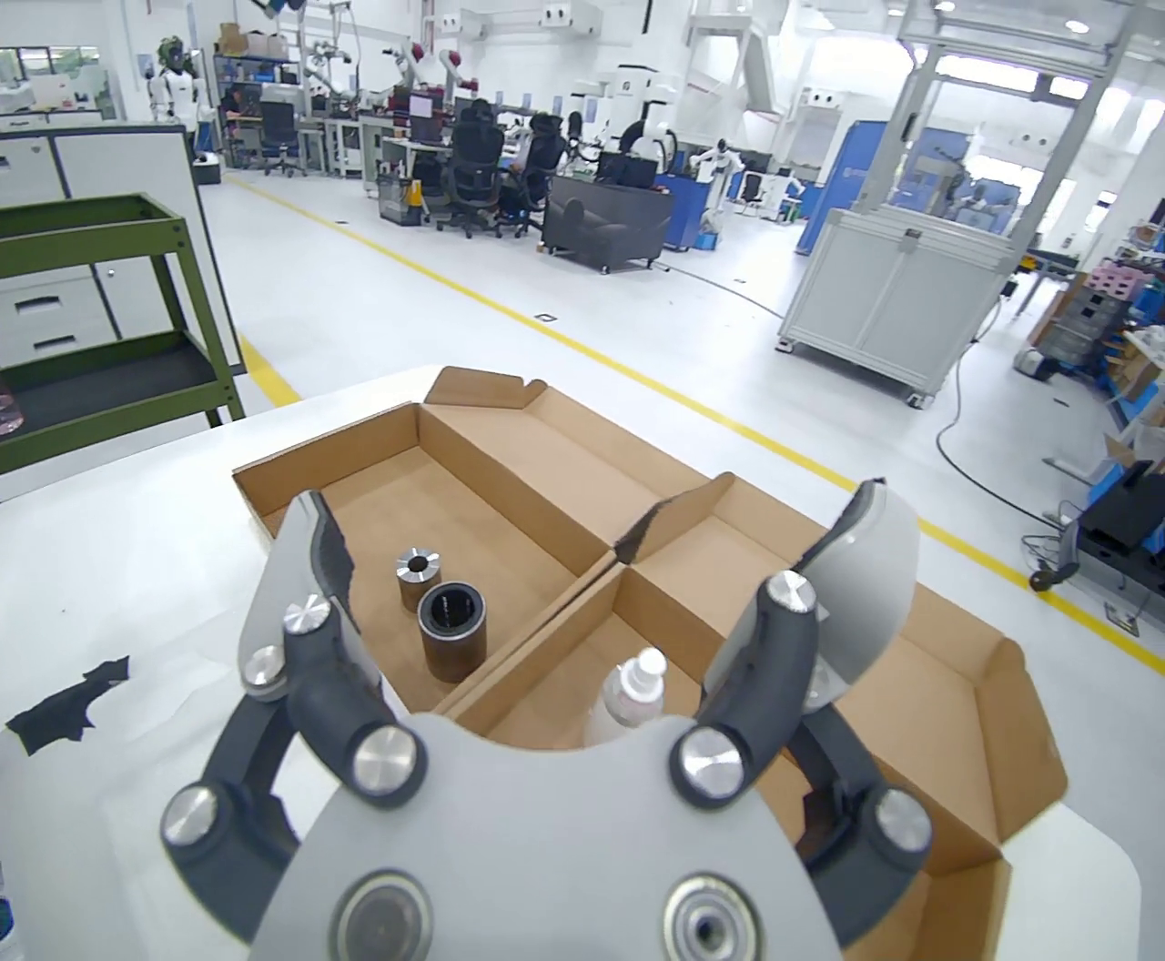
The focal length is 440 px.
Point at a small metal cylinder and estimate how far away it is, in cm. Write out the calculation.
Pixel: (420, 573)
Endpoints: (400, 594), (433, 552)
Size in pixels = sqrt((433 - 400)^2 + (594 - 552)^2) = 53 px
Actual size: about 4.6 cm
Distance from the camera = focal length * actual size / size in pixels = 440 * 4.6 / 53 = 38.2 cm
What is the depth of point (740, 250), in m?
4.71
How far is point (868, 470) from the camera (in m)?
1.72
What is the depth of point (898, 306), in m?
2.06
